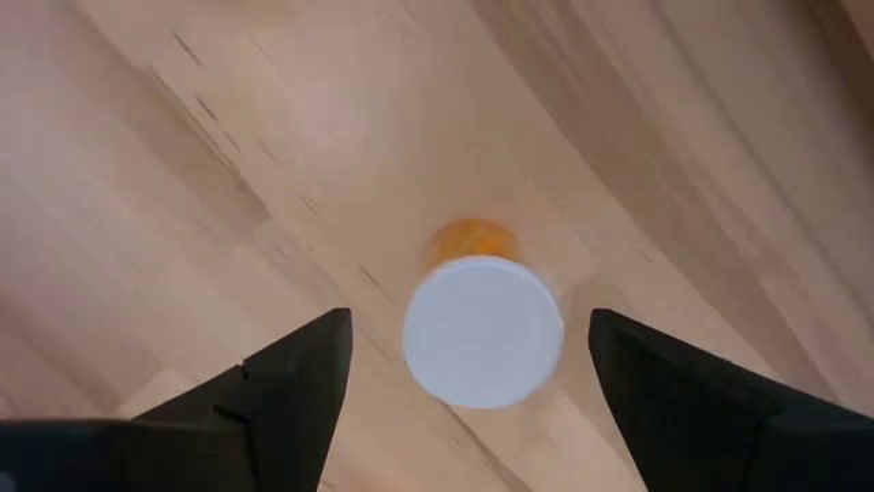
fingertip move to the white cap near (484, 332) ... right 0.3 centimeters, then down 0.9 centimeters, then forward 1.1 centimeters
